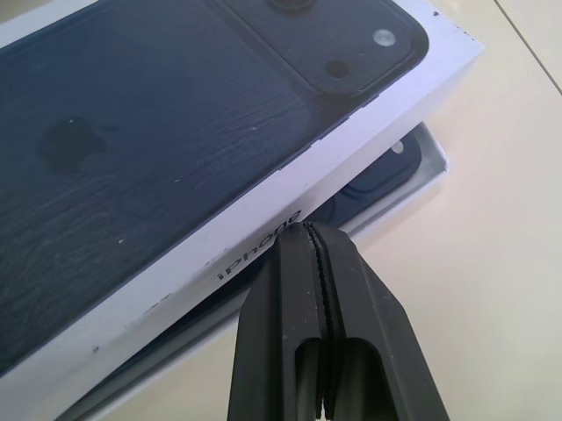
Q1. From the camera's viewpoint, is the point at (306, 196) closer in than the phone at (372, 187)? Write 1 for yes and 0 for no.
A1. 1

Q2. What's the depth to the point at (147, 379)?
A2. 4.4 in or so.

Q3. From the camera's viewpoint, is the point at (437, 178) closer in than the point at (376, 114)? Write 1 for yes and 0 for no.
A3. 0

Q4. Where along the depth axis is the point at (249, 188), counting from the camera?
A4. That's 3.5 in.

